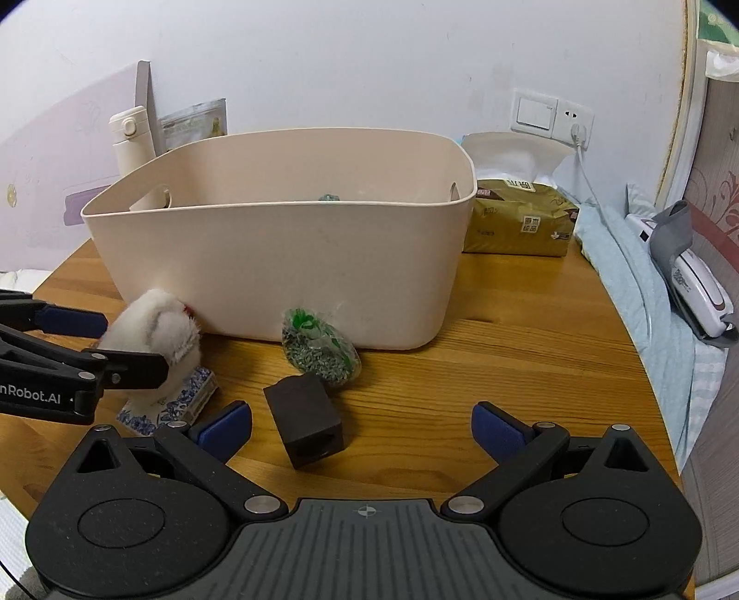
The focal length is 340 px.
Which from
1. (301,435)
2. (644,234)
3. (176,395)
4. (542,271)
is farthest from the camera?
(644,234)

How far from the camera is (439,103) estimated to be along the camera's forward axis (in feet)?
1.790

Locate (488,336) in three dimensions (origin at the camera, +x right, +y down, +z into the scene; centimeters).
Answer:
(9.7, 0.9, 26.4)

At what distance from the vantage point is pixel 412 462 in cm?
18.9

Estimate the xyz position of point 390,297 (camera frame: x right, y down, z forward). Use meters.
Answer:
(0.015, -0.017, 0.208)

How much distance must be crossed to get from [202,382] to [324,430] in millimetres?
92

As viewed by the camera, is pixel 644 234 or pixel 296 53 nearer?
pixel 644 234

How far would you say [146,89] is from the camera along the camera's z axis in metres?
0.533

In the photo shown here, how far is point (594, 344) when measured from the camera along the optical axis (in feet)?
0.841

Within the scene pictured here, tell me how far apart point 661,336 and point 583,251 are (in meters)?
0.162

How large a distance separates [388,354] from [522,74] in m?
0.604

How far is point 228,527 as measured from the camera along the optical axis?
49 millimetres

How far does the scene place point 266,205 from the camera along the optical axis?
16.3 centimetres

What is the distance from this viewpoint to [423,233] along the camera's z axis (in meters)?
0.172

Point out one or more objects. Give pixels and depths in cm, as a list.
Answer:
- small blue-and-white patterned box (170, 402): 18.6 cm
- gold tissue pack (517, 217): 31.7 cm
- black box (306, 420): 17.4 cm

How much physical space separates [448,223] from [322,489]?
159 millimetres

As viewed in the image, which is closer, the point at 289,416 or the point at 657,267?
the point at 289,416

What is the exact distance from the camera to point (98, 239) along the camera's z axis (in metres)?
0.195
